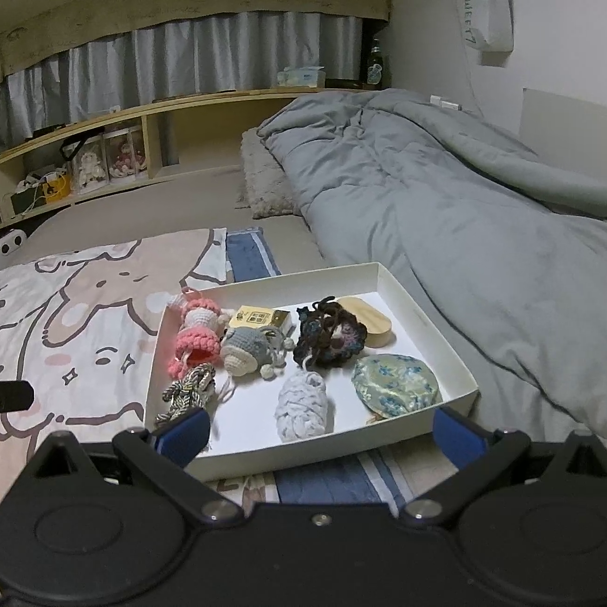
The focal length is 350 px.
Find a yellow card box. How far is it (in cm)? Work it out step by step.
Location: (253, 317)
Endpoints: (234, 315), (292, 323)
Size in pixels = √((292 - 234)² + (323 - 315)²) = 59 px
Physical size ≈ 7.6 cm
Depth = focal length × physical size / size in pixels = 350 × 7.6 / 59 = 45.1 cm
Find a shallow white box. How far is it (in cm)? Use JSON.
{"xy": [258, 454], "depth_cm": 26.7}
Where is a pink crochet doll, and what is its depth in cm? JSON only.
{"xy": [204, 319], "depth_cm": 41.7}
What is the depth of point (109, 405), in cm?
35.0
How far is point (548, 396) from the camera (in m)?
0.24
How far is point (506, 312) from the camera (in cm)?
30.8
